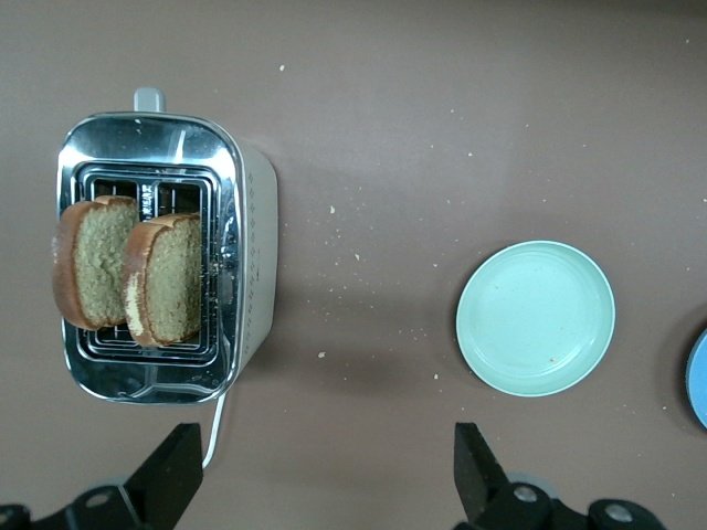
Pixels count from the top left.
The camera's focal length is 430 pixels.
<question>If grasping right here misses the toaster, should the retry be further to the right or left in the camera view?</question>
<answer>left</answer>
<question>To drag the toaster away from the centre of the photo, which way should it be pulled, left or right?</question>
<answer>left</answer>
